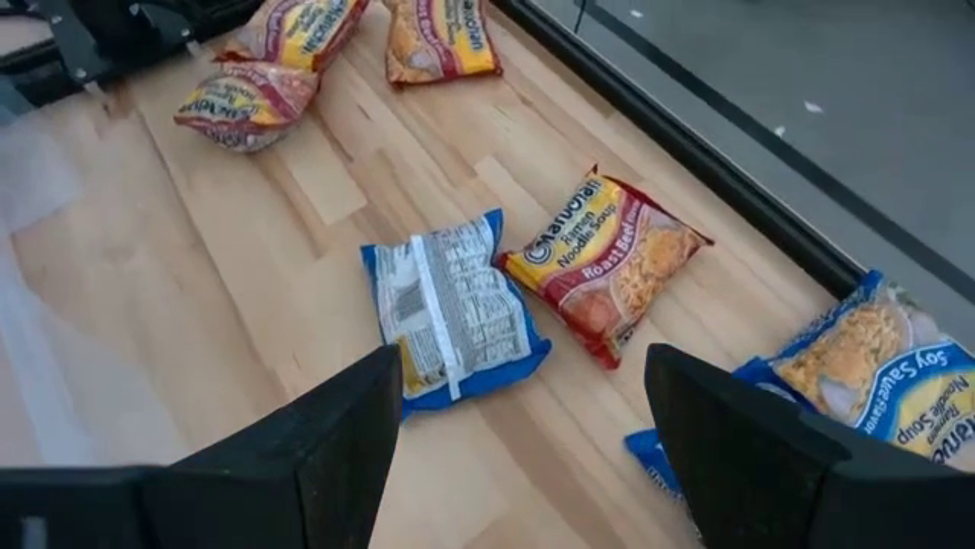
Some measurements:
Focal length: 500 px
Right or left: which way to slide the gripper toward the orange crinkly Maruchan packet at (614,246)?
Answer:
Pretty sure it's right.
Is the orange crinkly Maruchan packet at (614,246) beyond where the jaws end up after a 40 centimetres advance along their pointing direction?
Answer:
No.
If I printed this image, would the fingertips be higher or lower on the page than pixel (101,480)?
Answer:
The fingertips are higher in the image.
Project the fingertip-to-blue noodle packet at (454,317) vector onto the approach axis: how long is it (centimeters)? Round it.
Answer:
About 21 centimetres.
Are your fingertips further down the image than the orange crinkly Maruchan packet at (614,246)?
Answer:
Yes.
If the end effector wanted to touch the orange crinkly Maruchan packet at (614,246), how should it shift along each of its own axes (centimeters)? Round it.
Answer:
Shift 9 centimetres right, 5 centimetres down and 26 centimetres forward.
